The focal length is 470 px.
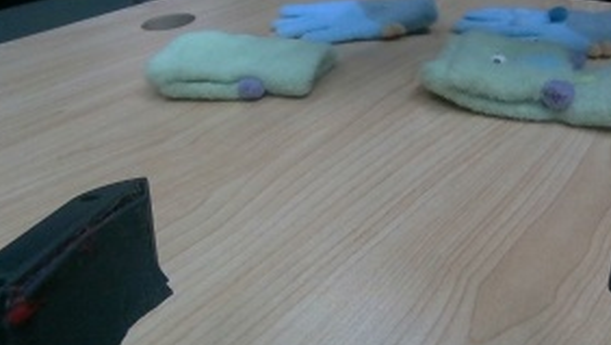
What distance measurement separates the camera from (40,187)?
243 millimetres

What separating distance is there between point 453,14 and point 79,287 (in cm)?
39.8

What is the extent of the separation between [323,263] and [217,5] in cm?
37.8

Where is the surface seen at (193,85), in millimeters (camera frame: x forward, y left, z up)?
(300, 69, 54)

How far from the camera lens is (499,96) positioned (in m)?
0.246

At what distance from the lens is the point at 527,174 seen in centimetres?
20.9

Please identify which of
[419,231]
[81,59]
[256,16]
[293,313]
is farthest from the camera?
[256,16]

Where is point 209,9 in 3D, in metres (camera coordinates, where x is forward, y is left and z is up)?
(0.476, 0.094, 0.161)

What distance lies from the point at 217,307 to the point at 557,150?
0.570 ft

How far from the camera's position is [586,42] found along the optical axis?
0.988 feet

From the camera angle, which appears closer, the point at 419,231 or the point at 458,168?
the point at 419,231

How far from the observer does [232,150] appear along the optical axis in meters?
0.252

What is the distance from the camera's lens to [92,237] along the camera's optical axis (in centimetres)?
7.3

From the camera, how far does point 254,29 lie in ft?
1.357

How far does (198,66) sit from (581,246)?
0.233 m

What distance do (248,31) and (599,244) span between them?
32.2 centimetres

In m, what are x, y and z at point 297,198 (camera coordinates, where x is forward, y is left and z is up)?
(0.213, 0.003, -0.012)

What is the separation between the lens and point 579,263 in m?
0.163

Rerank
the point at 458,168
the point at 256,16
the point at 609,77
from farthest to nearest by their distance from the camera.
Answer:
the point at 256,16 → the point at 609,77 → the point at 458,168

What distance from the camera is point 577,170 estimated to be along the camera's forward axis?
0.207 meters

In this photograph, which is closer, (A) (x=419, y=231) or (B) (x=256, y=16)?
(A) (x=419, y=231)

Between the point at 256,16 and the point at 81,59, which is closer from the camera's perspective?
the point at 81,59
